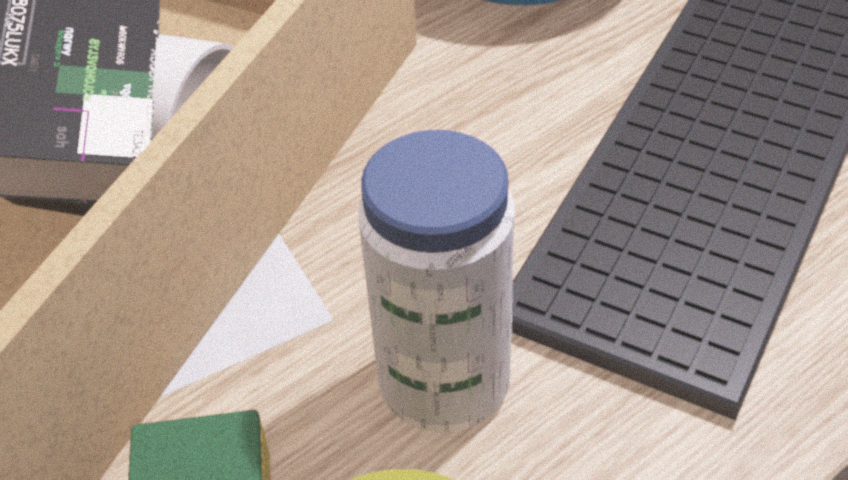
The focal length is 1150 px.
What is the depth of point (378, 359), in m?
0.537
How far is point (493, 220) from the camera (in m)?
0.458
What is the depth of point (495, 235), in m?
0.466
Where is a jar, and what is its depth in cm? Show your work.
Pixel: (439, 276)
Edges: (366, 280), (512, 280)
Apparent size = 512 - 366 = 146 px
Actual size ≈ 6.3 cm
Distance from the camera = focal length · actual size / apparent size = 1150 · 6.3 / 146 = 49.6 cm
